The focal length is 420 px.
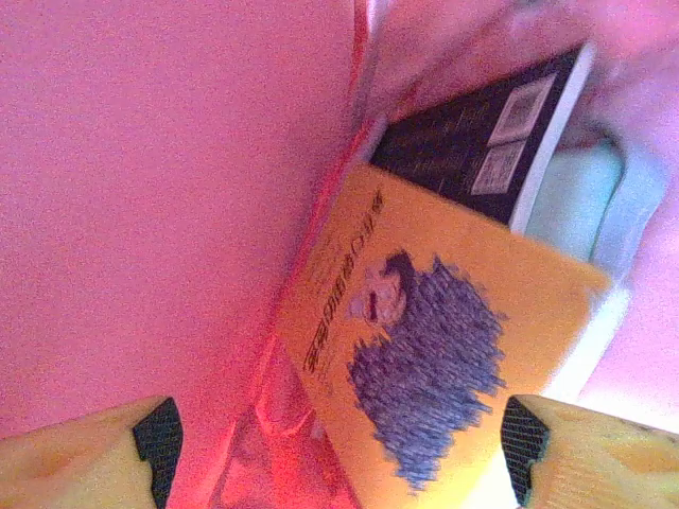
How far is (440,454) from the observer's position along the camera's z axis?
0.543 feet

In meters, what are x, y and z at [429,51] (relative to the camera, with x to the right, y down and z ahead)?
(0.055, -0.128, 0.255)

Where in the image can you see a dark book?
(479,137)

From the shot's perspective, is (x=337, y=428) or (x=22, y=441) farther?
(x=337, y=428)

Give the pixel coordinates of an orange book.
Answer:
(423, 318)

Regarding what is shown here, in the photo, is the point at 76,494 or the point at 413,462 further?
the point at 413,462

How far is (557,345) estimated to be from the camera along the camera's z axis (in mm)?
140

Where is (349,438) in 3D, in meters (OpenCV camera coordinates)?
(0.005, 0.089, 0.206)

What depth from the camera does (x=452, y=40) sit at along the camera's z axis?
0.241 metres

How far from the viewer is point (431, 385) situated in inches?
6.97

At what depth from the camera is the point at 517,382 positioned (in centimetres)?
14.8

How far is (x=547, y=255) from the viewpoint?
15.1cm

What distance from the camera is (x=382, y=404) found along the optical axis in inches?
7.70

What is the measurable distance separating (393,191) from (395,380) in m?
0.102

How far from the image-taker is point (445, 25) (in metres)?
0.241

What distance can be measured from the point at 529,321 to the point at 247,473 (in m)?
0.221

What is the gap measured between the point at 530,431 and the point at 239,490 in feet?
0.811

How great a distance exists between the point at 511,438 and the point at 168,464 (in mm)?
74

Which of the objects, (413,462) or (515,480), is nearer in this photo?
(515,480)
